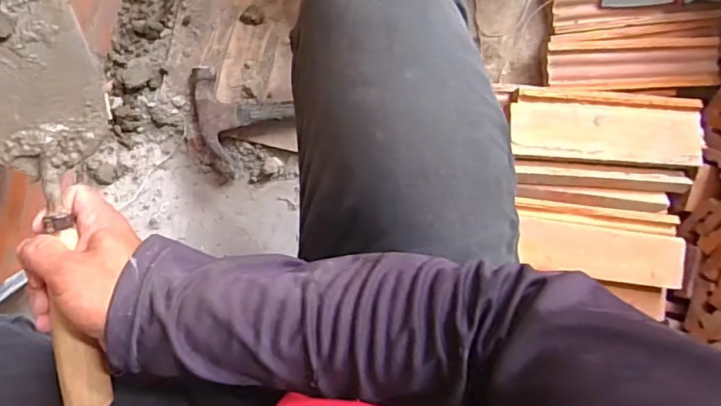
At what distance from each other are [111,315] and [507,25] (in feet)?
1.97

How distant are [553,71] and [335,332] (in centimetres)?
50.3

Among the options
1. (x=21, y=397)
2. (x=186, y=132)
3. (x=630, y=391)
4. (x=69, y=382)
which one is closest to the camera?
(x=630, y=391)

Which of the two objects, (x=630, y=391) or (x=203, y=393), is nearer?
(x=630, y=391)

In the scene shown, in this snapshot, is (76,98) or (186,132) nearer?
(76,98)

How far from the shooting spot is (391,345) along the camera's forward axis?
312 millimetres

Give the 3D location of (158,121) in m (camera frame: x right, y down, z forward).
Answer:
(-0.250, -0.100, 0.611)

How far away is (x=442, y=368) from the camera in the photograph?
30.8cm

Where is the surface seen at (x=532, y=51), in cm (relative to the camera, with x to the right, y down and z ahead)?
(21.9, -19.7, 69.2)

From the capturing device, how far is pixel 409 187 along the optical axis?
365mm

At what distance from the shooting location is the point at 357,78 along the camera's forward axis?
0.37 m

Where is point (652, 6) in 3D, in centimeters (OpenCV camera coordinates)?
(37.2, -25.5, 70.5)

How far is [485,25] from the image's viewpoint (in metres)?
0.69

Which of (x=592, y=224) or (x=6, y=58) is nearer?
(x=6, y=58)

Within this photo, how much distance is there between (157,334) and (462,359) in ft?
0.58

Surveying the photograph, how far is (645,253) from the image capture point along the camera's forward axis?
0.63 meters

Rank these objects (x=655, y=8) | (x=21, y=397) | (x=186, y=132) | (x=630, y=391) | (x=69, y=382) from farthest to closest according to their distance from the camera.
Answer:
1. (x=655, y=8)
2. (x=186, y=132)
3. (x=21, y=397)
4. (x=69, y=382)
5. (x=630, y=391)

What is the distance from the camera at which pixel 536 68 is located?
0.69 meters

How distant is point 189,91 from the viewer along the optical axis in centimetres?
60.6

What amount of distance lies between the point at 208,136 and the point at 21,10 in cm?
29.5

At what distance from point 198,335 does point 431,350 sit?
137 millimetres

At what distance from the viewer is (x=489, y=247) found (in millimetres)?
391

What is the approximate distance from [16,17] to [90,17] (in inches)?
8.65
